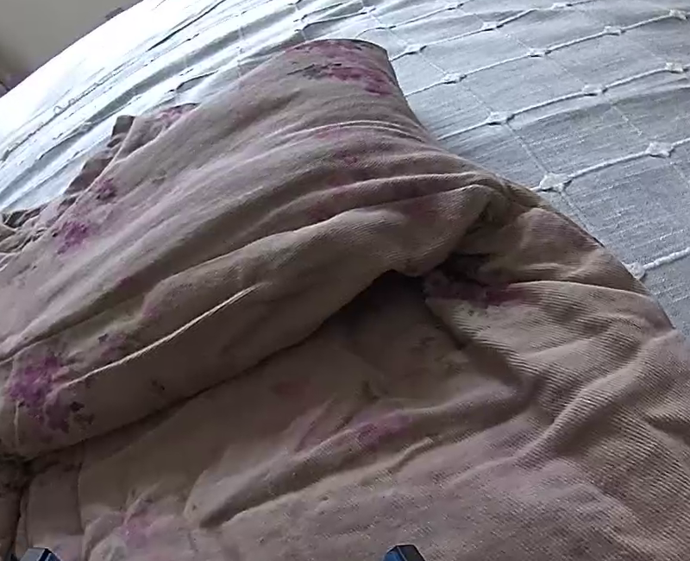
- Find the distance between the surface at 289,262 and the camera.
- 19.4 cm
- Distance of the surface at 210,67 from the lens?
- 53.6 cm
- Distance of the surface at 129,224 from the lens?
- 24.8 cm
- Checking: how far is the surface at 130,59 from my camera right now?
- 73.4 cm
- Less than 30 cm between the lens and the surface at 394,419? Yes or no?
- Yes
